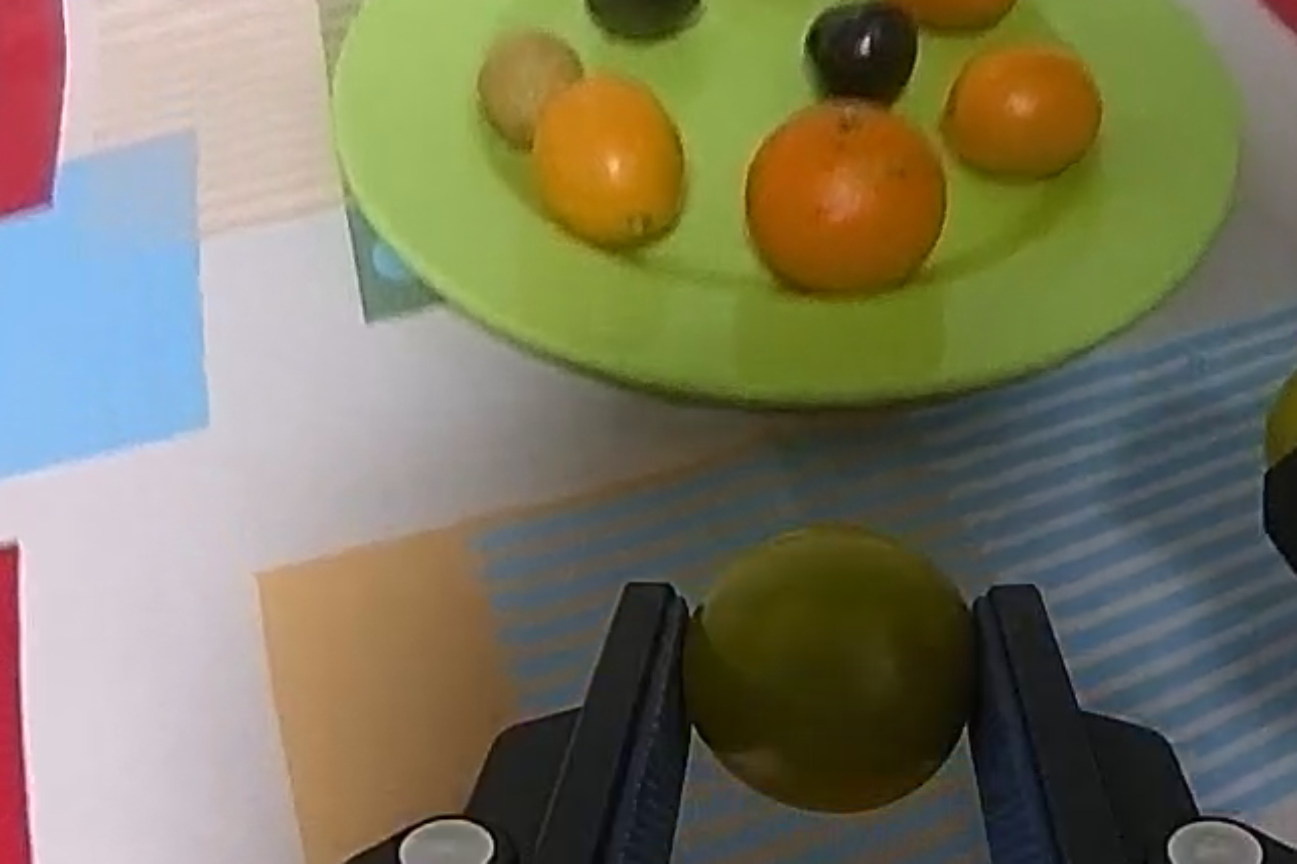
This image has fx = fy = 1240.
> Who's closer to the camera, the green plate or the green round fruit at (836, 651)?
It looks like the green round fruit is nearer.
> Determine the physical width of the green round fruit at (836, 651).
Roughly 27 mm.
